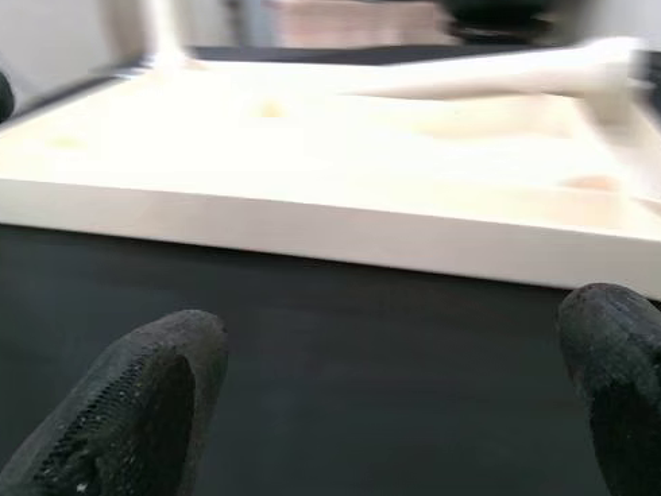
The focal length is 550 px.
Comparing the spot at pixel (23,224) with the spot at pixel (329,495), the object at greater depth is the spot at pixel (23,224).
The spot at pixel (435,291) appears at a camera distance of twenty-eight centimetres.
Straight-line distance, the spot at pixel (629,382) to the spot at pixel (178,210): twenty-six centimetres.
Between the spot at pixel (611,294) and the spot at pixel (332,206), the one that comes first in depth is the spot at pixel (611,294).
